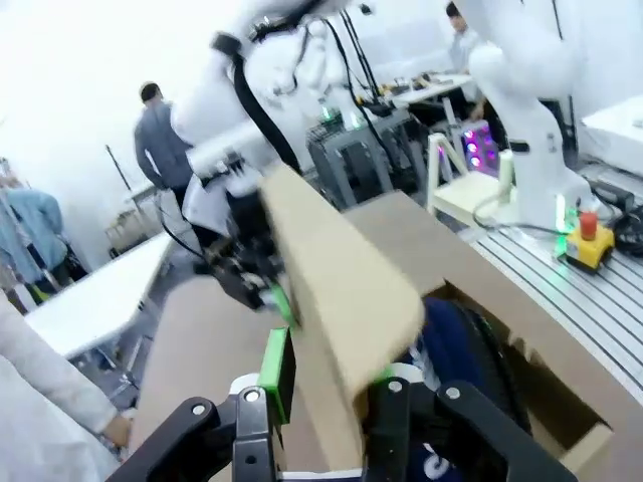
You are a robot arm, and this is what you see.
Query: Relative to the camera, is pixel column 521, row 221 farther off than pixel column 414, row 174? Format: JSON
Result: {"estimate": false}
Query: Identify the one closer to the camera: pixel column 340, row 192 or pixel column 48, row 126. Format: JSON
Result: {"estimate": "pixel column 340, row 192"}
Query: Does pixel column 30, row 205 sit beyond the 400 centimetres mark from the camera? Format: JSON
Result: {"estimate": false}
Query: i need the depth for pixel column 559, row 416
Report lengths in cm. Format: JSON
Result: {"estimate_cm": 27}
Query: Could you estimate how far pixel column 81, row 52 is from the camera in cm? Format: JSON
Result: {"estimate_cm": 280}
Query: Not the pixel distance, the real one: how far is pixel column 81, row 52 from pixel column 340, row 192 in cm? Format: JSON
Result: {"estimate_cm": 313}
